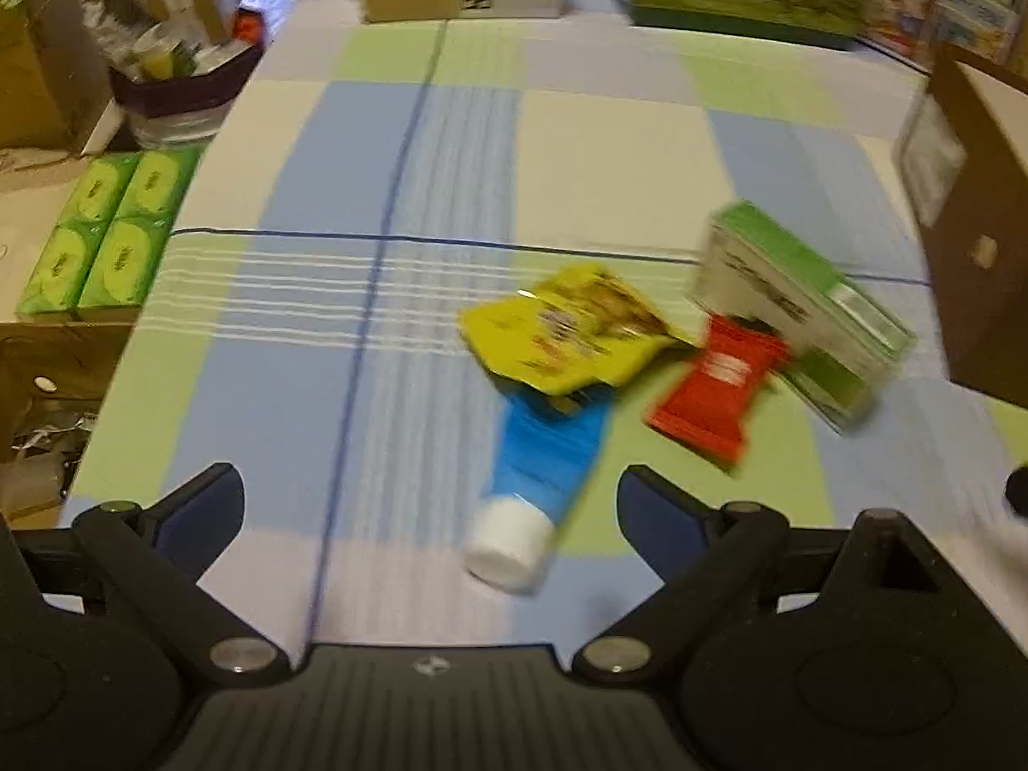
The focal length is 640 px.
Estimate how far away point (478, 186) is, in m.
0.38
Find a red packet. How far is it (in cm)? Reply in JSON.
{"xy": [703, 415], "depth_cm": 25.5}
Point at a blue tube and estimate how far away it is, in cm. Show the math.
Location: (546, 453)
Edge pixels: (494, 471), (576, 495)
Span in the image = √((576 - 494)² + (495 - 471)²) = 85 px
True span ≈ 3.2 cm
Distance from the camera = focal length × true span / span in the image = 640 × 3.2 / 85 = 24.1 cm
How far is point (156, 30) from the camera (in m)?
0.90
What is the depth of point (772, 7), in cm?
51.6
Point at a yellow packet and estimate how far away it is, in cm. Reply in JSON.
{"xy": [579, 330], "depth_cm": 28.4}
